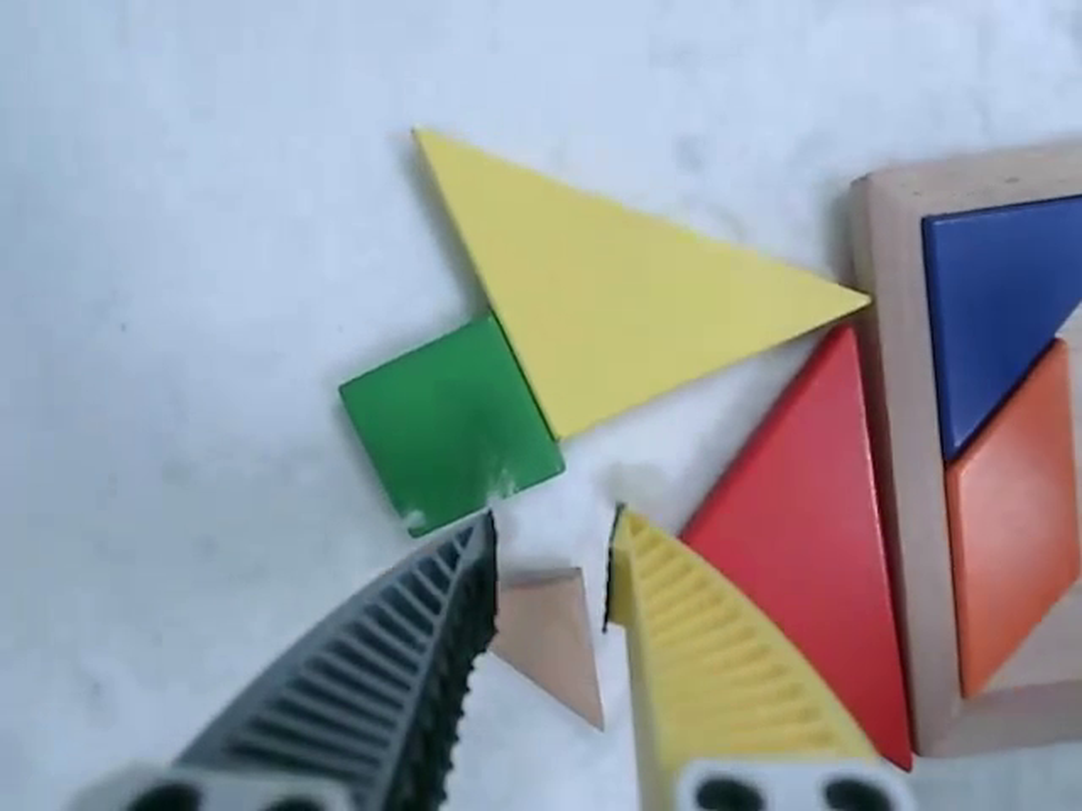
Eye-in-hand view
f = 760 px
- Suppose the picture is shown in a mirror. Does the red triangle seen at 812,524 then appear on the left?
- yes
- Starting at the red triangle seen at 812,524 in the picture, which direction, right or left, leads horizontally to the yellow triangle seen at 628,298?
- left
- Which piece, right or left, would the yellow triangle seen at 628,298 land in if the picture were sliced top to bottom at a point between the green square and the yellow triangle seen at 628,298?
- right
